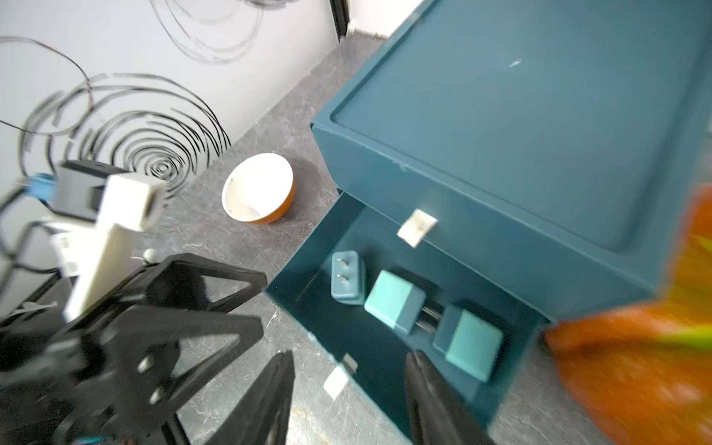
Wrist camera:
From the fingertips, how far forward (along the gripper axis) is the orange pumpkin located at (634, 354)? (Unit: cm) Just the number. 5.2
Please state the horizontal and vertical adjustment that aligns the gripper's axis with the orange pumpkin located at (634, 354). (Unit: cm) 19.2 right, 6.2 down
